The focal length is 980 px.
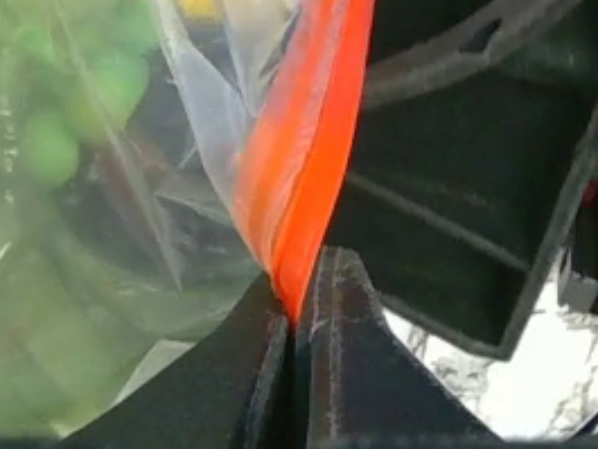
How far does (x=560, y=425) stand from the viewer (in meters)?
0.376

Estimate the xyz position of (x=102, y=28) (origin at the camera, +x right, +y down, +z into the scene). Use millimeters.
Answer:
(-50, -51, 252)

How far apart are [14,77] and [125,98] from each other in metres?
0.027

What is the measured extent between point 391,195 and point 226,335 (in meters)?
0.086

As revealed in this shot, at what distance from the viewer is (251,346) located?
105 millimetres

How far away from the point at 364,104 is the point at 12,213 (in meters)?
0.107

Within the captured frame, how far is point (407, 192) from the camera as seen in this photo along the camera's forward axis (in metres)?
0.187

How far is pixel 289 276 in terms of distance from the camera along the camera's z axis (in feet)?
0.416

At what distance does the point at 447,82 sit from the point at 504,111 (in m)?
0.011

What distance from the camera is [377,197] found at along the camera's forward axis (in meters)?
0.190

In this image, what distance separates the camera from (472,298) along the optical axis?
7.55 inches

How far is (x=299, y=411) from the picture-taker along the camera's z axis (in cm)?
8.8

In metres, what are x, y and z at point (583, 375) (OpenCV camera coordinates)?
(0.111, 0.059, 0.381)

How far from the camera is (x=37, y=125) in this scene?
0.246m

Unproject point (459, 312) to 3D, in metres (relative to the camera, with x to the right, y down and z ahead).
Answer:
(0.032, 0.017, 0.194)

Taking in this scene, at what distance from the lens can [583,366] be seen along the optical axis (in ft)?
1.249
